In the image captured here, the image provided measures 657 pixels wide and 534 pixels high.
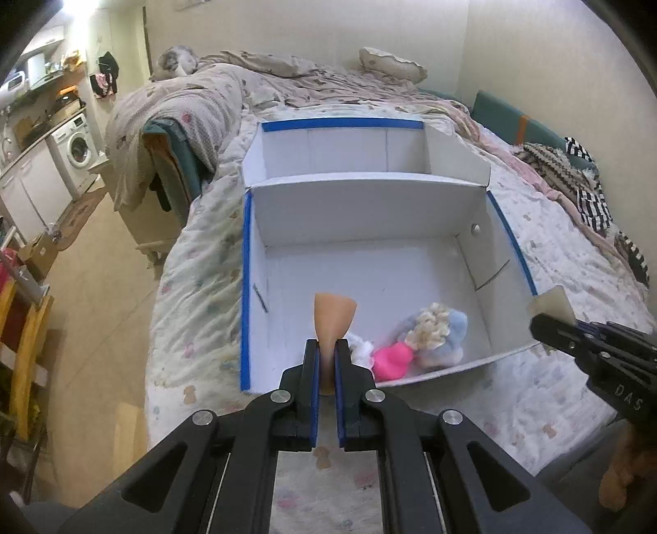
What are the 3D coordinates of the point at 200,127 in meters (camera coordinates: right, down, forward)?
(-0.278, -0.335, 0.436)

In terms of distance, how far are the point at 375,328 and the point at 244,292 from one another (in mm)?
182

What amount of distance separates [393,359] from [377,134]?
0.430 m

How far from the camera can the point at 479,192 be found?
12.10 inches

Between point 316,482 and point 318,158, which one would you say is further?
point 318,158

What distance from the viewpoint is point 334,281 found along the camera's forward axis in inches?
14.14

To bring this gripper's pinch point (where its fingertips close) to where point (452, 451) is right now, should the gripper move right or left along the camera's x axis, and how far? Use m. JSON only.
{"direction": "right", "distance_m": 0.035}

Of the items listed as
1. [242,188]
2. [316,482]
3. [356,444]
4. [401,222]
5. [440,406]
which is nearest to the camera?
[356,444]

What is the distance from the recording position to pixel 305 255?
1.237ft

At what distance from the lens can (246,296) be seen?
0.223 metres

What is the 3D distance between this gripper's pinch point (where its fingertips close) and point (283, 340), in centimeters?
20.0

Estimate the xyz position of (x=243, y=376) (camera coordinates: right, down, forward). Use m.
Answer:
(-0.067, 0.079, 0.189)

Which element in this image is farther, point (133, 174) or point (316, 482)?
point (133, 174)

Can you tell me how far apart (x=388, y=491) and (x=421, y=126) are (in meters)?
0.582

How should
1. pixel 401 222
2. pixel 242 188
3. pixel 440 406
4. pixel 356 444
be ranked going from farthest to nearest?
pixel 242 188
pixel 401 222
pixel 440 406
pixel 356 444

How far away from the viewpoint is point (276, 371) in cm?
29.6

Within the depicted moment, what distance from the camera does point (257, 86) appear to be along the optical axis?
84.8cm

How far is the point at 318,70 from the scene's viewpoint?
108.5cm

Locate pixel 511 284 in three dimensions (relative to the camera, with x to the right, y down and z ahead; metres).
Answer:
(0.250, 0.007, 0.274)

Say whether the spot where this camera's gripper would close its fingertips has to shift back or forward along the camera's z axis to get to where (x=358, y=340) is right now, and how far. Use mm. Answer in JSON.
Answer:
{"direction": "forward", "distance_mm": 161}

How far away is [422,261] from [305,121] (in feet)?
1.133

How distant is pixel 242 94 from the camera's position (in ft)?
2.605

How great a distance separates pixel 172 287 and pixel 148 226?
668 mm

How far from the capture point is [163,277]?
0.362 meters

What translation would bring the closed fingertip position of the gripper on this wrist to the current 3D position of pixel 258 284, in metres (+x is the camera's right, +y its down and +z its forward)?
(-0.077, -0.029, 0.155)

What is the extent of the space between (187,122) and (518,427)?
799mm

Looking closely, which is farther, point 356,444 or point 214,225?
point 214,225
